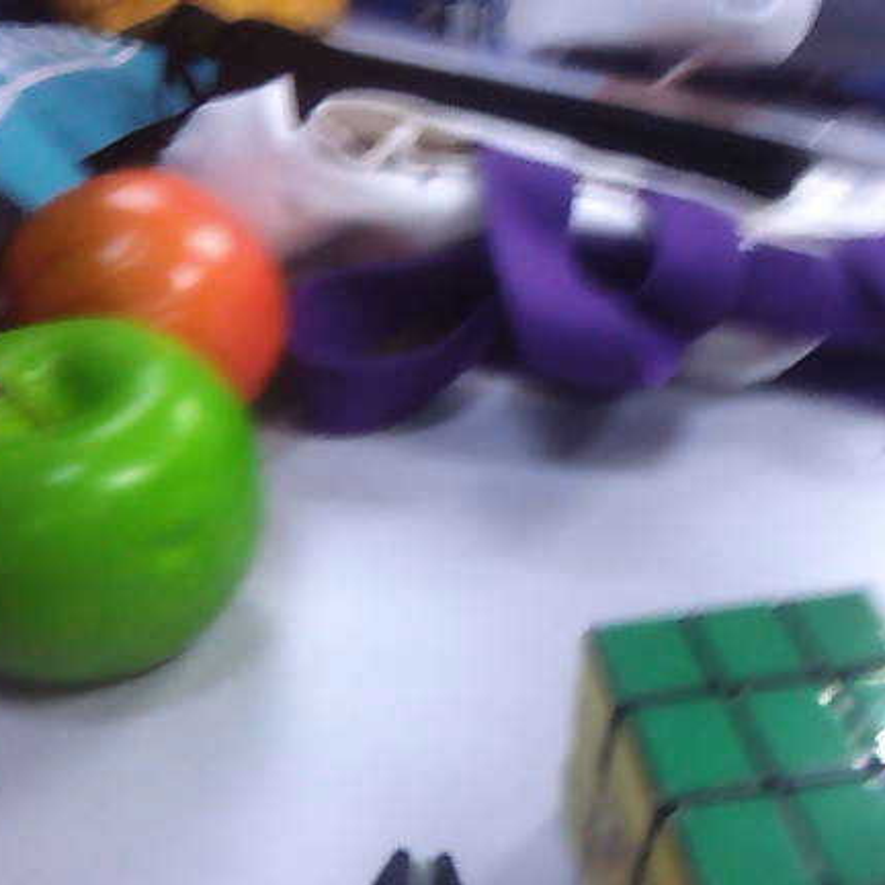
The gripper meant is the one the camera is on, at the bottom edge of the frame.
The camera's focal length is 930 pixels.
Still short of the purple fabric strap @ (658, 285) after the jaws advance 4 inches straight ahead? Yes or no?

yes

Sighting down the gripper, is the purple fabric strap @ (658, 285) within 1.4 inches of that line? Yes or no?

no

